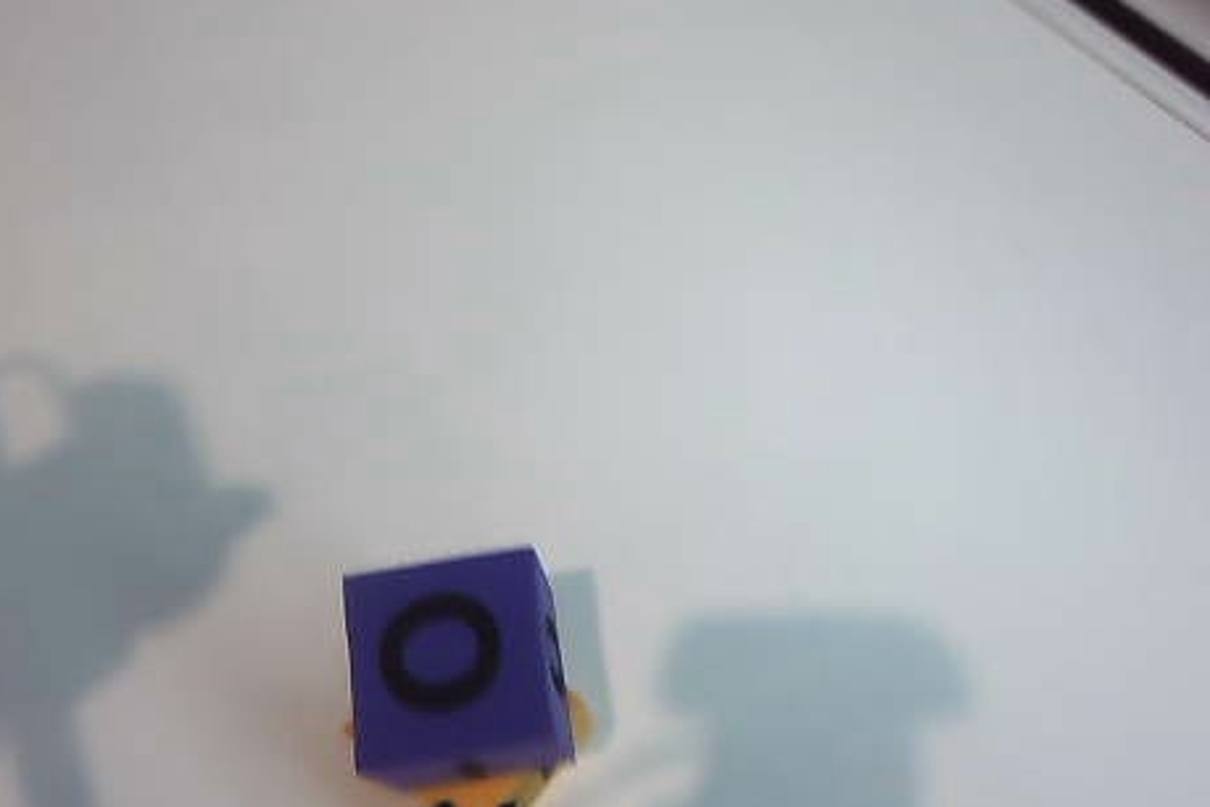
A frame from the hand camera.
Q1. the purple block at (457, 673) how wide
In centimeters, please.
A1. 5.1 cm

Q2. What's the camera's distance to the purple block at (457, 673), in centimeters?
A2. 29.8 cm

